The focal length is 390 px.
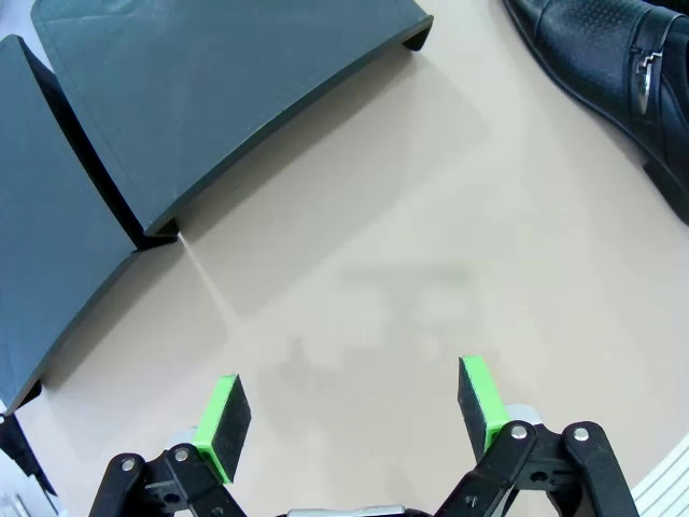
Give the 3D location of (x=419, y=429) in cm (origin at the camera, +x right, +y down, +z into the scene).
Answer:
(4.5, 10.4, 23.4)

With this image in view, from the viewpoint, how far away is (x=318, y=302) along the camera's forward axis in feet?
0.822

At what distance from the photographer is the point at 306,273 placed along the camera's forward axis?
25.3cm

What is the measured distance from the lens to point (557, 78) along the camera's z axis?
0.762 feet

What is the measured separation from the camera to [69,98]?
19.5 centimetres

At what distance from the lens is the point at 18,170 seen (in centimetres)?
19.9

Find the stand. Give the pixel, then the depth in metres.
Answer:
(215,98), 0.198 metres

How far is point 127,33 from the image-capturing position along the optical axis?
0.628 feet

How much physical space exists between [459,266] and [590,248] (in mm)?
94

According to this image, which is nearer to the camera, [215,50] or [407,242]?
[215,50]

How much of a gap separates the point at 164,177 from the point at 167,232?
47 mm

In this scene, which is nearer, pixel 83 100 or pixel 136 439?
pixel 83 100

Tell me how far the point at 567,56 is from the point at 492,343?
0.665ft

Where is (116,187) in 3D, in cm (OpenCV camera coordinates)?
(-14.0, -4.8, 20.4)

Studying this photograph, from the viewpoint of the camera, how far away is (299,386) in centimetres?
24.8

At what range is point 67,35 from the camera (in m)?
0.188

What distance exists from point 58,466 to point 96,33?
386 millimetres

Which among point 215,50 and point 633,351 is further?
point 633,351
